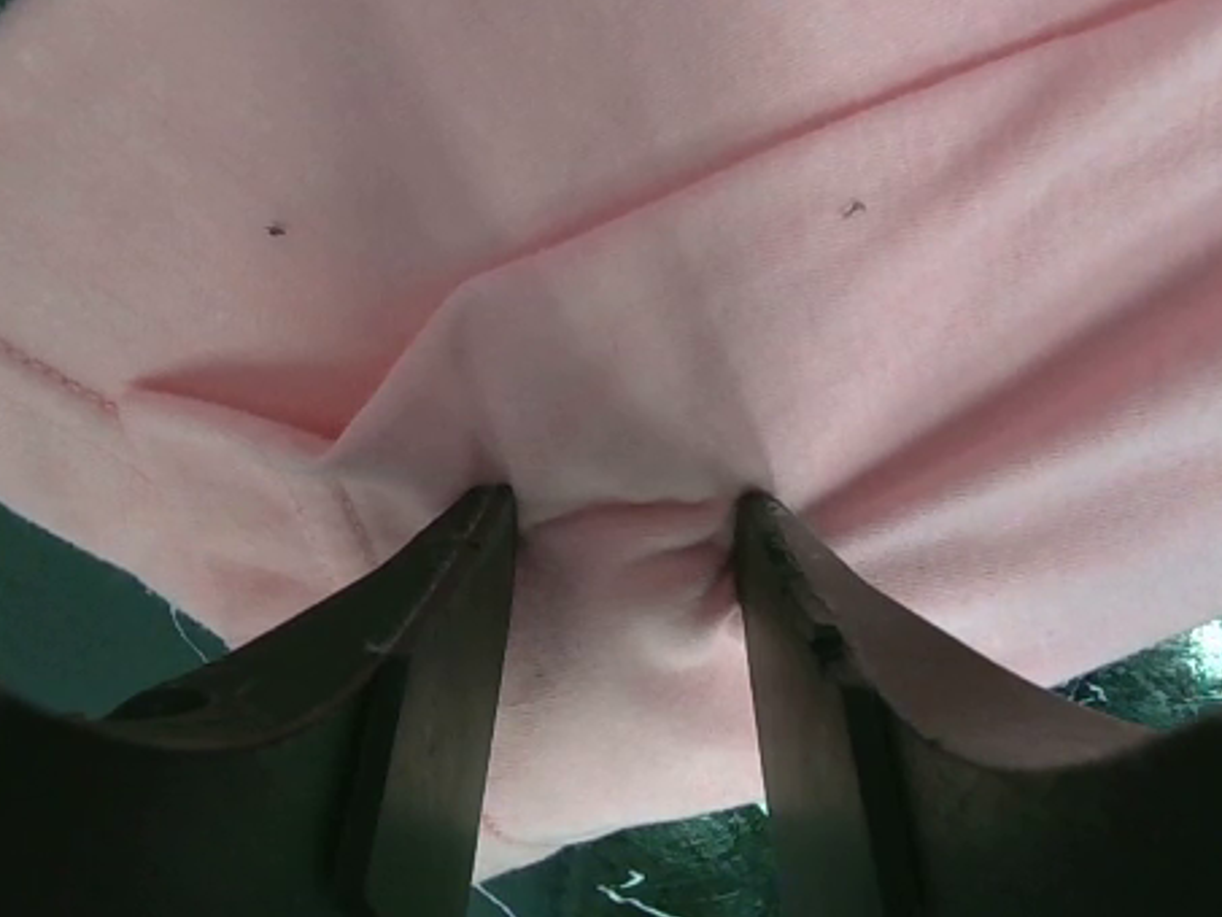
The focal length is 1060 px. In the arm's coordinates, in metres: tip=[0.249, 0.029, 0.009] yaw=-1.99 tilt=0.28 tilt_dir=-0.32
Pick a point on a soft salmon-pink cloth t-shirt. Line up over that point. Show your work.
Soft salmon-pink cloth t-shirt: pixel (950, 141)
Going straight down, the gripper lands at: (621, 523)
Error right in the image ~ 0.036 m
Error up in the image ~ 0.058 m
Image right, in the arm's axes = (cos(yaw), sin(yaw)) = (cos(-1.99), sin(-1.99)) = (-0.407, -0.913)
Image up, in the arm's axes = (-sin(yaw), cos(yaw)) = (0.913, -0.407)
Move = error right * image right + error up * image up = 0.036 * (-0.407, -0.913) + 0.058 * (0.913, -0.407) = (0.038, -0.056) m
Target = tip + move = (0.249, 0.029) + (0.038, -0.056) = (0.287, -0.027) m
Length of the move = sqrt(0.038**2 + (-0.056)**2) = 0.068 m
Lined up already (within 0.02 m)? 0.068 >= 0.02, so no
